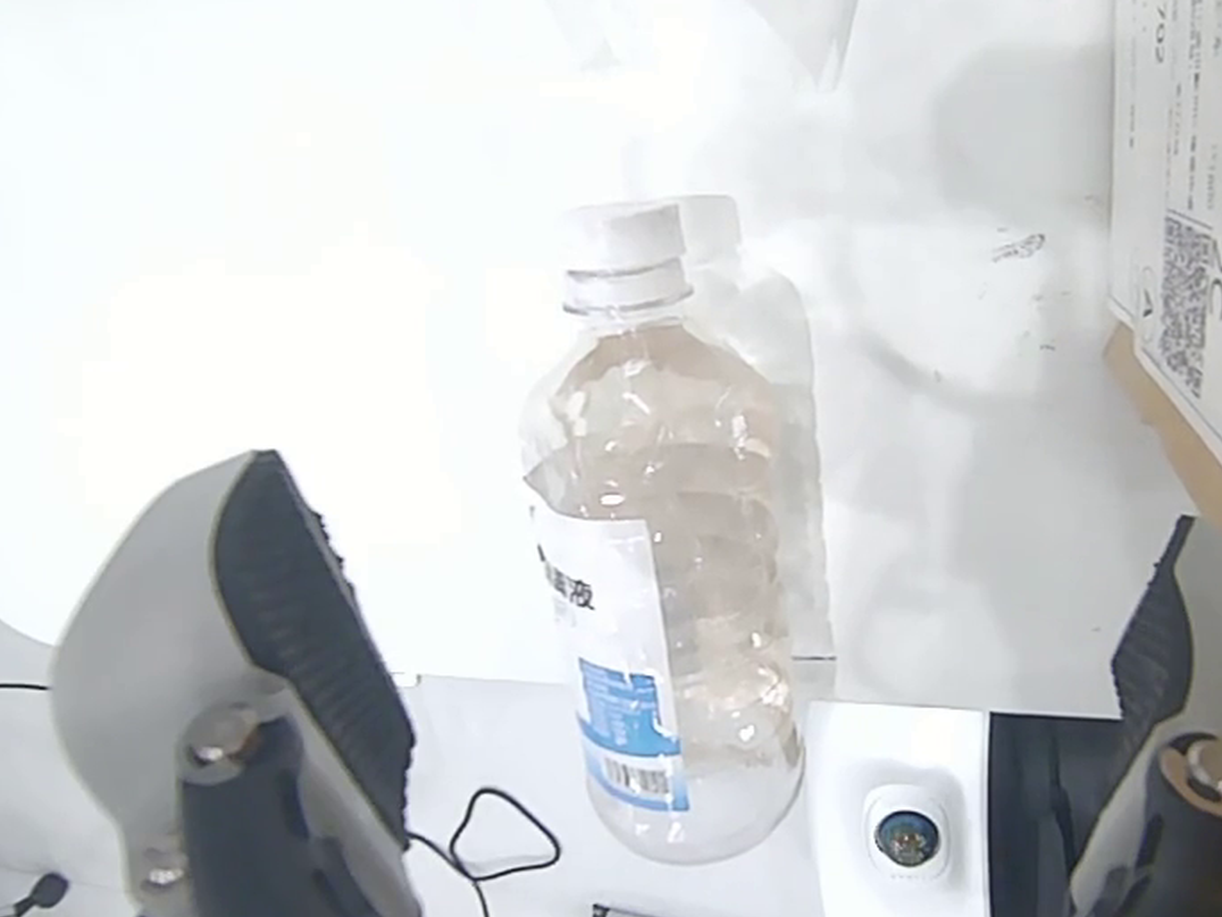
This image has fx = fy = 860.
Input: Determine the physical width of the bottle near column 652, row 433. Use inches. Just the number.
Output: 2.6
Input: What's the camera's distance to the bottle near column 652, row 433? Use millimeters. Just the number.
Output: 216
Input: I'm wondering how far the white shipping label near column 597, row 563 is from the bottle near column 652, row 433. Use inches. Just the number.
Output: 1.4
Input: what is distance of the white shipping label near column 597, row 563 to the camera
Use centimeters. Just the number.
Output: 20.7
